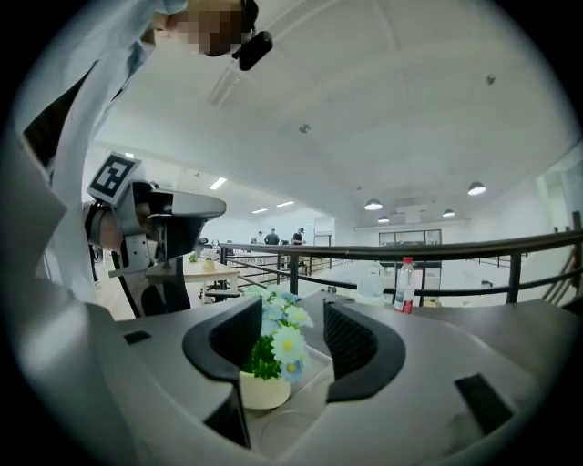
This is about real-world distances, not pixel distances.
Point (303, 109) and point (326, 163) sit about 1.86 m from each other.
Point (379, 122) and point (377, 288) sit about 3.42 m from each other.
Point (281, 136) and point (176, 169) sit about 3.90 m from each other.
The depth of point (345, 211) is 5.54 m.
The distance from the camera to point (281, 136) exceeds that to point (303, 109) by 0.68 m.
